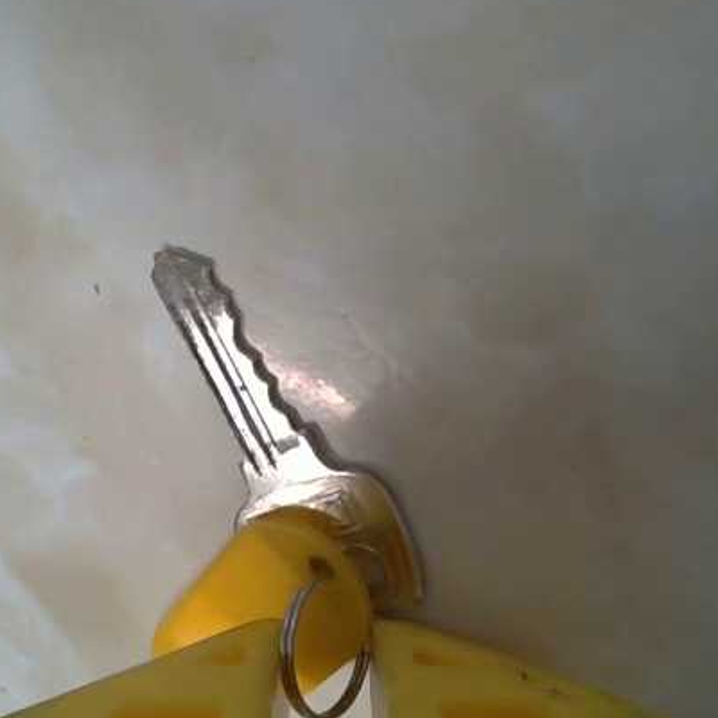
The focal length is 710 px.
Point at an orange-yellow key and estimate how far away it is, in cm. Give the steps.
Location: (273, 557)
Endpoints: (213, 562), (336, 669)
Size in pixels = sqrt((336 - 213)**2 + (669 - 562)**2) = 163 px
Actual size ~ 2.2 cm
Depth = focal length * actual size / size in pixels = 710 * 2.2 / 163 = 9.6 cm
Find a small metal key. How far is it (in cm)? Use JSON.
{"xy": [284, 467], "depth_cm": 9.2}
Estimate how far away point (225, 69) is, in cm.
7.8
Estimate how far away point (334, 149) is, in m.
0.075
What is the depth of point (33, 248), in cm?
9.9
